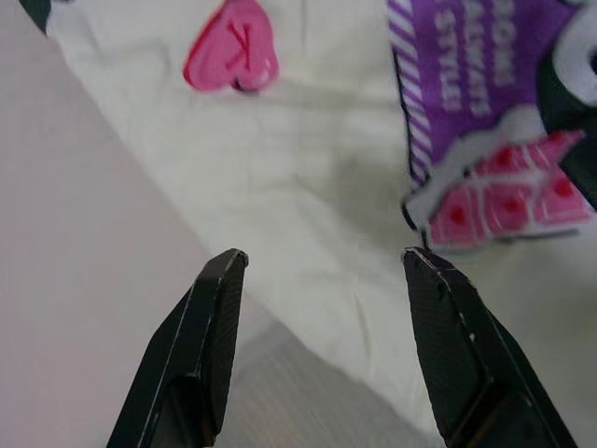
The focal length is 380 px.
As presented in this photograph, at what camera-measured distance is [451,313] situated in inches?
3.10

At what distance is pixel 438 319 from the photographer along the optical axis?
0.09 metres

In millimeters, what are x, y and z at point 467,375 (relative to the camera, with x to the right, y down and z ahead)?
(31, 28, 71)

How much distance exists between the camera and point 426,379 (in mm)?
93

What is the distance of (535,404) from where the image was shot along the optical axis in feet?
0.20

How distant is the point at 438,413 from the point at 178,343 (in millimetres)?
58

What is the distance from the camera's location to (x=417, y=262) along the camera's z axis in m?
0.10

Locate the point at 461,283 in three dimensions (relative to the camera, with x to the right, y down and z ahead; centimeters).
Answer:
(3.5, 1.3, 8.4)

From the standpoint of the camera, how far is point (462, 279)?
0.09 meters

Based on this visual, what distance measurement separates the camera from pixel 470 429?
0.07m

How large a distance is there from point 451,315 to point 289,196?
0.22 metres

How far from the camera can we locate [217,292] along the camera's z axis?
0.270 ft

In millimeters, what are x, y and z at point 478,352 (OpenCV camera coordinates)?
(32, 23, 69)

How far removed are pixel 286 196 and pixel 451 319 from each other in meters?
0.22

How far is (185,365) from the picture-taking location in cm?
6.6
